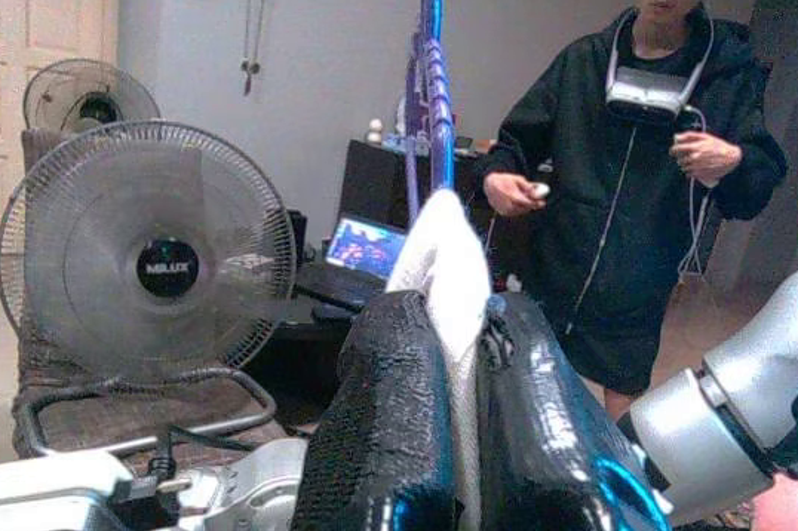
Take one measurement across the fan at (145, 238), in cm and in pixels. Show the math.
Physical size ≈ 44.0 cm
Endpoints: (145, 122), (145, 380)
Size in pixels = 380 − 122 = 258 px
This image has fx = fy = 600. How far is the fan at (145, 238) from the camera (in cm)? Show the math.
Depth = focal length × physical size ÷ size in pixels = 600 × 44.0 ÷ 258 = 102.3 cm
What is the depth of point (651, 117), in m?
1.138
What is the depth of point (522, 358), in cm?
7.3
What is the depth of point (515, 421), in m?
0.065
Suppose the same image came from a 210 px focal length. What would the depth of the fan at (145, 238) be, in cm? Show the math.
Depth = focal length × physical size ÷ size in pixels = 210 × 44.0 ÷ 258 = 35.8 cm
